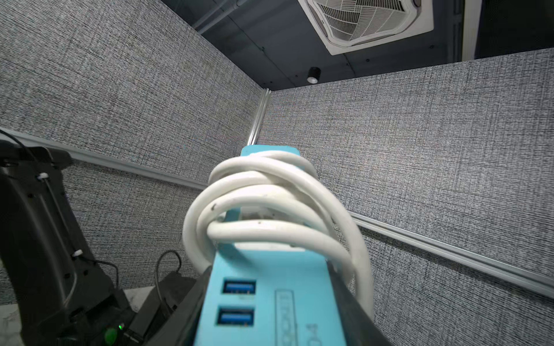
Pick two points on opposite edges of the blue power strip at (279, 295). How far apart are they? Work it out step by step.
True size: about 4.7 cm
Edges: (205, 295), (333, 295)
Size in the image = 333 - 205 = 128 px
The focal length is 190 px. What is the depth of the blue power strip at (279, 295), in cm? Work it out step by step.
Distance from the camera = focal length * true size / size in the image = 190 * 4.7 / 128 = 7.0 cm
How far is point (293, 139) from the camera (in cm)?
89.2
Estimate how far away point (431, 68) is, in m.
0.578
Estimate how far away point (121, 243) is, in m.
0.726
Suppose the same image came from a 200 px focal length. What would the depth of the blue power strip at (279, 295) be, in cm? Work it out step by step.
Distance from the camera = focal length * true size / size in the image = 200 * 4.7 / 128 = 7.3 cm
